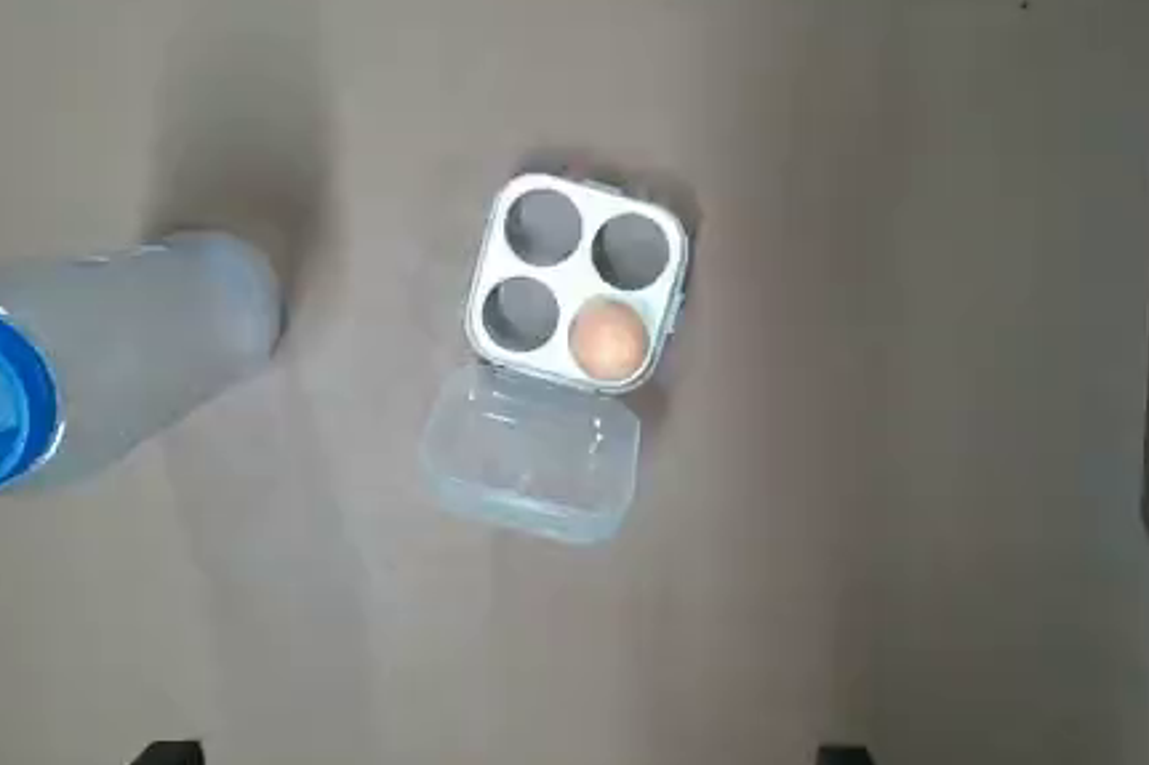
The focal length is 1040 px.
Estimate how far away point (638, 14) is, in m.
0.54
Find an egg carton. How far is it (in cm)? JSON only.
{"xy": [571, 243], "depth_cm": 54.9}
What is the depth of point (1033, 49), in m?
0.54
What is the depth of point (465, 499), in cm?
46.7
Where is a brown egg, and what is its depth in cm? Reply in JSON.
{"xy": [606, 337], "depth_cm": 52.8}
